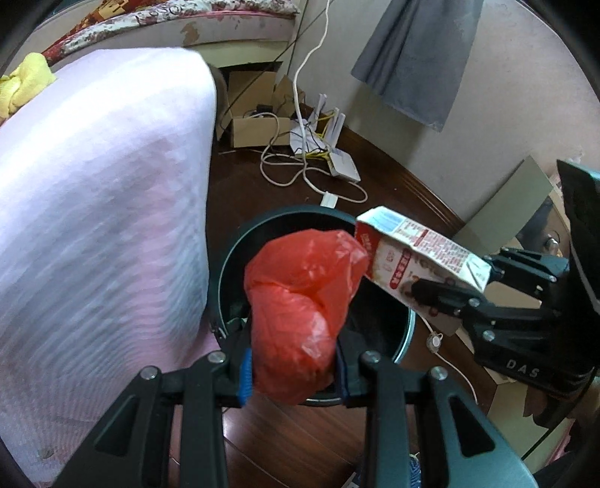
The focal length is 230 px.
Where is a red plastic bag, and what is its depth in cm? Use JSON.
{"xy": [300, 282], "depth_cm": 10.0}
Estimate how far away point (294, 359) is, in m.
0.08
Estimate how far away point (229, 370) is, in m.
0.07
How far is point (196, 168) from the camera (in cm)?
7.8
